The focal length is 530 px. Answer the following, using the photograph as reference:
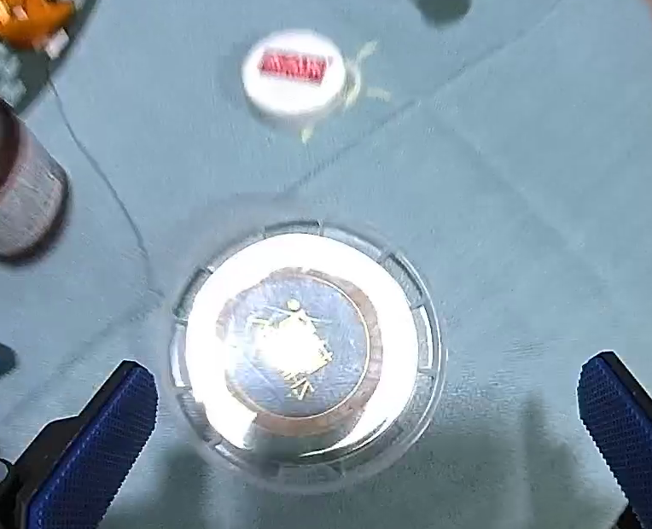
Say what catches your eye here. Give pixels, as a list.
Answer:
- clear glass ashtray [301, 349]

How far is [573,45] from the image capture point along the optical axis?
0.637 feet

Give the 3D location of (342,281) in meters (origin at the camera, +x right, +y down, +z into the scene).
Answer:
(0.005, 0.006, 0.167)

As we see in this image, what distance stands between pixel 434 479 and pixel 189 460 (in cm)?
7.6

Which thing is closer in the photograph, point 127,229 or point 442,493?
point 442,493

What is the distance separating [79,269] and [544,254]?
0.161m

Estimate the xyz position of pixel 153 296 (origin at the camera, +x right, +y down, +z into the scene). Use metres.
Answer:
(-0.057, 0.011, 0.168)

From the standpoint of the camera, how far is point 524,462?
15.1 centimetres

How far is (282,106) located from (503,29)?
0.335 feet

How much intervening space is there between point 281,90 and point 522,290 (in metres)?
0.108

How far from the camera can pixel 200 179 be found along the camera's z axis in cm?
17.9

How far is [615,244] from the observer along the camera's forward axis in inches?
6.68

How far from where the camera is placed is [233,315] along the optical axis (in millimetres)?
165

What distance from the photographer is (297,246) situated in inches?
6.71

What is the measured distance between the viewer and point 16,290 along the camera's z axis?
0.553 ft

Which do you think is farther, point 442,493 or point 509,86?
point 509,86

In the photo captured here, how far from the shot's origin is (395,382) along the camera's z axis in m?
0.159

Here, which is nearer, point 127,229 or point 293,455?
point 293,455
